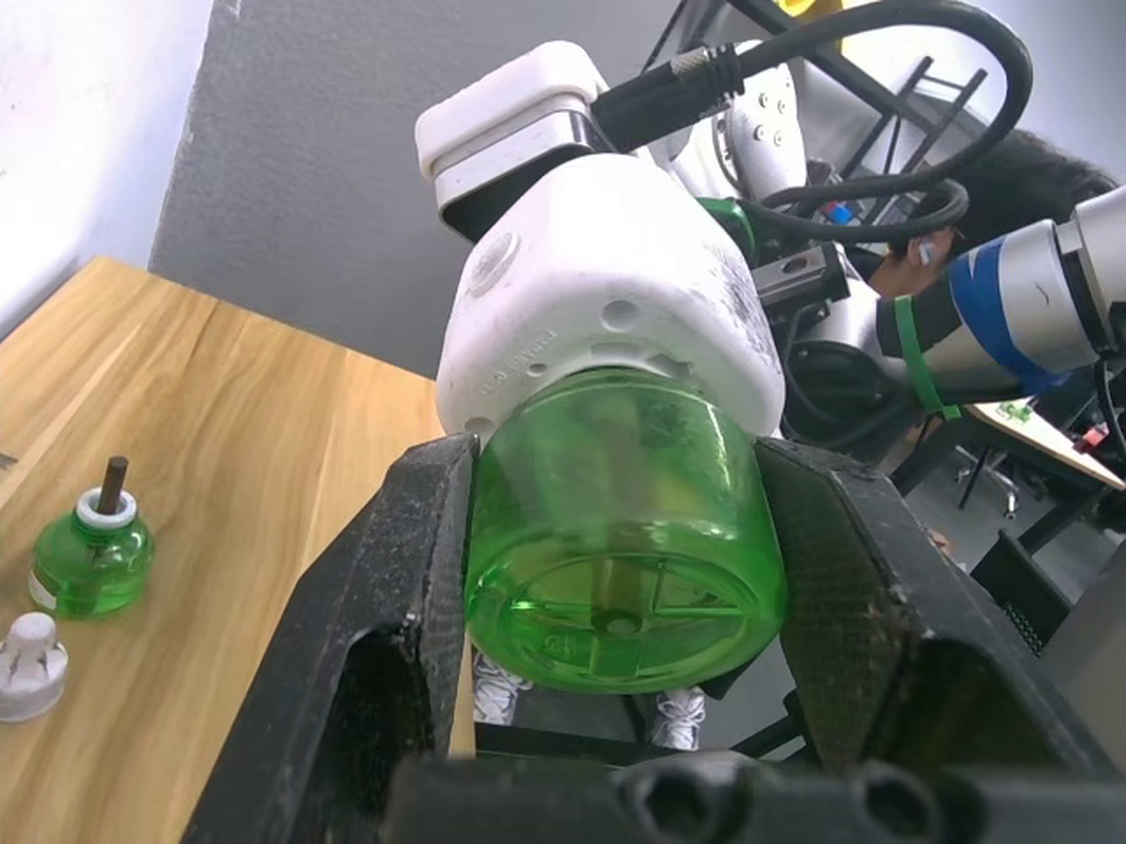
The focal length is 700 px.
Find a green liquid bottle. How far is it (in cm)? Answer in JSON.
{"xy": [621, 526], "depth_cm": 8.1}
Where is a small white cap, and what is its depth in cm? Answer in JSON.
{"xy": [29, 665], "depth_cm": 19.1}
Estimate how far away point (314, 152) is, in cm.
56.3
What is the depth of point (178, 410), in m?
0.32
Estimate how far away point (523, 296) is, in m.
0.10
